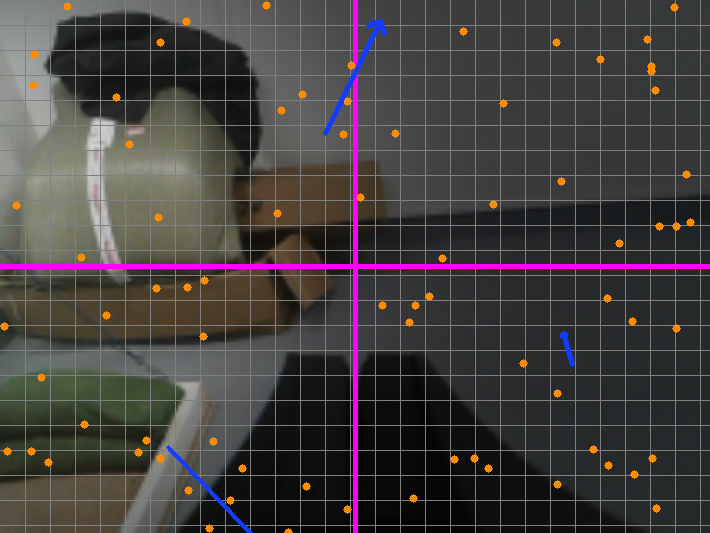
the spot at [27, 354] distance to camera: 176 cm.
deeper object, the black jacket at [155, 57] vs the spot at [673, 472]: The black jacket at [155, 57].
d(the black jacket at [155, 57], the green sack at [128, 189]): 39 cm.
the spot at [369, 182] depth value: 176 cm.
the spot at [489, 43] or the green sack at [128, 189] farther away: The spot at [489, 43].
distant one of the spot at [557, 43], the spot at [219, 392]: The spot at [557, 43].
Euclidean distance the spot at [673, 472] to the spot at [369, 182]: 110 cm.
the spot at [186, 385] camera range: 137 cm.
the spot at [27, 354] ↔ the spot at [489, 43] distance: 177 cm.
